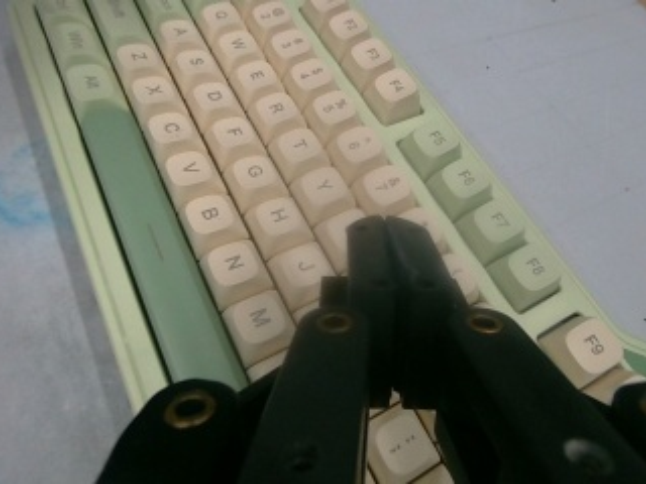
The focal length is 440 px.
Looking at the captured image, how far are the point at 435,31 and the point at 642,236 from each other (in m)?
0.16

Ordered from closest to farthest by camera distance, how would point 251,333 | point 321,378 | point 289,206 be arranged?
1. point 321,378
2. point 251,333
3. point 289,206

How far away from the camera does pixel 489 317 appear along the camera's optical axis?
2.91 inches

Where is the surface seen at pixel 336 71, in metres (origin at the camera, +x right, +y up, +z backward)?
(0.006, 0.070, -0.180)

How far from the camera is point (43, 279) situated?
15.3 cm

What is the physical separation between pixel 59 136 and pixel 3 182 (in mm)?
33

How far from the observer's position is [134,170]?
0.479ft

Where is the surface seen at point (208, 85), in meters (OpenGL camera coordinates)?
(-0.042, 0.058, -0.165)

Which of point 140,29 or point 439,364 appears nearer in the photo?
point 439,364

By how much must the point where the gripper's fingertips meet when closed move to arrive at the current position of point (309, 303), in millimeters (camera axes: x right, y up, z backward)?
(-19, -12, -18)

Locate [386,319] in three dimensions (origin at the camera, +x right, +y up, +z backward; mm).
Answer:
(12, -15, -82)

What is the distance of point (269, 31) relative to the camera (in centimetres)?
18.1

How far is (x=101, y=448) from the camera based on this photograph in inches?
5.14

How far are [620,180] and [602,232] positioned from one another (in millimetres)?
40

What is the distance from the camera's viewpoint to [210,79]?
16.8cm

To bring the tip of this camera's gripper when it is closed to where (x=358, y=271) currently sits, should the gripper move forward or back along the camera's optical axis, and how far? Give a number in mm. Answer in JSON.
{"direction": "back", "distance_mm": 24}

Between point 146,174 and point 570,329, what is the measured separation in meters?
0.14

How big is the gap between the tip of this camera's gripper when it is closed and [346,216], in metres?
0.04

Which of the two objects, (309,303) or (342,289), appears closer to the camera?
(342,289)

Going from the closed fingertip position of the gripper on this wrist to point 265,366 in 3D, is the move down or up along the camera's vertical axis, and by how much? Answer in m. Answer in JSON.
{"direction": "down", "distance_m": 0.027}

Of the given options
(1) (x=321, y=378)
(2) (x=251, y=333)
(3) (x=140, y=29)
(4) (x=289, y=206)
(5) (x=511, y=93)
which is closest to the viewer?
(1) (x=321, y=378)

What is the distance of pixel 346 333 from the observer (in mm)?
71

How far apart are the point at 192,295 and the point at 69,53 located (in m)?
0.11

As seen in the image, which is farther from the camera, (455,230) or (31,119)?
(31,119)

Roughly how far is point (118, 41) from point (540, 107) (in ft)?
0.68

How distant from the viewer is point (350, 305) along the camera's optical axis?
8.3 cm

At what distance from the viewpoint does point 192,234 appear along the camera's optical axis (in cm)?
13.7
